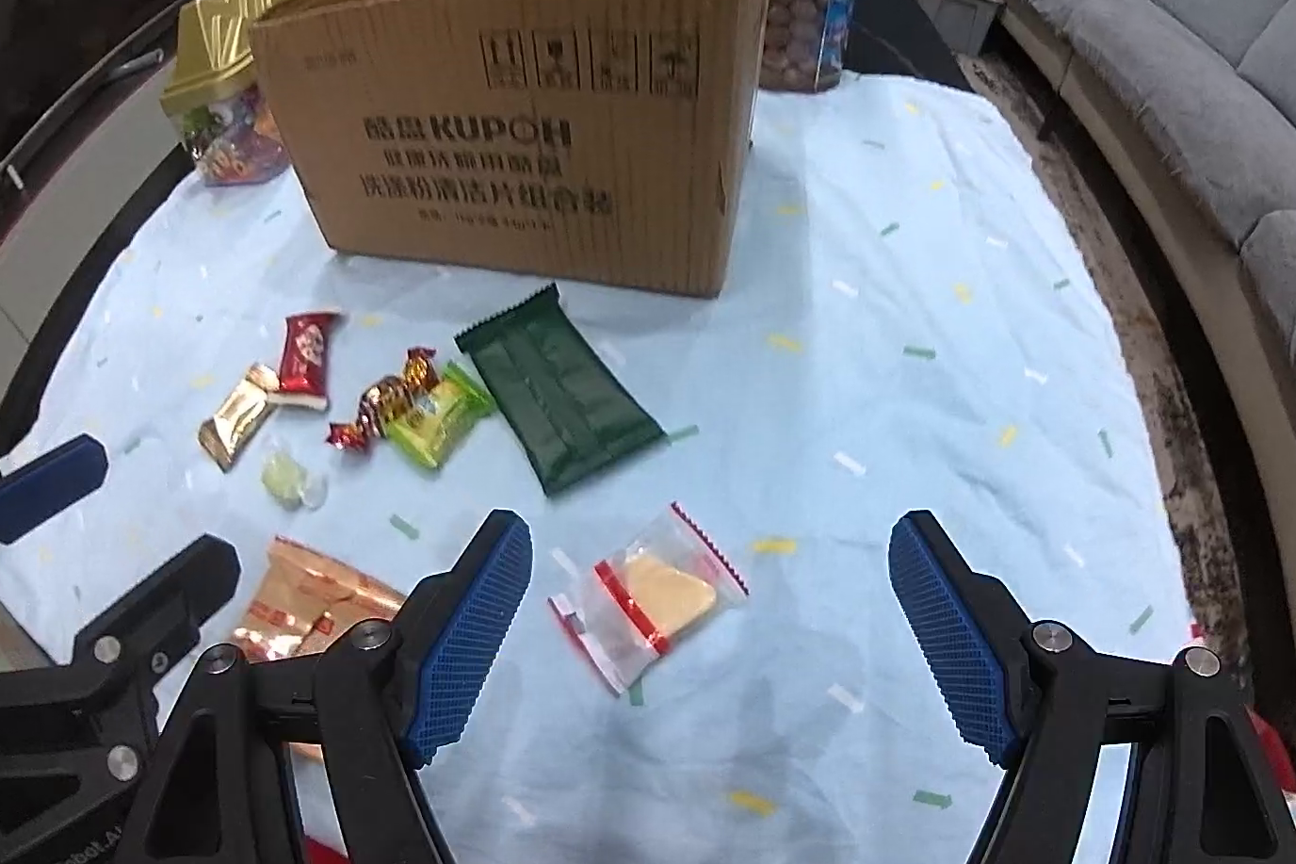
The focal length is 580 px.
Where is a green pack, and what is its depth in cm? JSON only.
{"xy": [568, 408], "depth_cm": 22.8}
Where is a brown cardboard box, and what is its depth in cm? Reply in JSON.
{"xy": [531, 98], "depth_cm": 19.5}
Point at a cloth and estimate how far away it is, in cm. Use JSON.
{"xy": [908, 335], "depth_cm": 26.6}
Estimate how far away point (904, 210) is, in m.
0.326
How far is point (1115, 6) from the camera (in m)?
0.813
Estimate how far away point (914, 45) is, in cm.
51.3
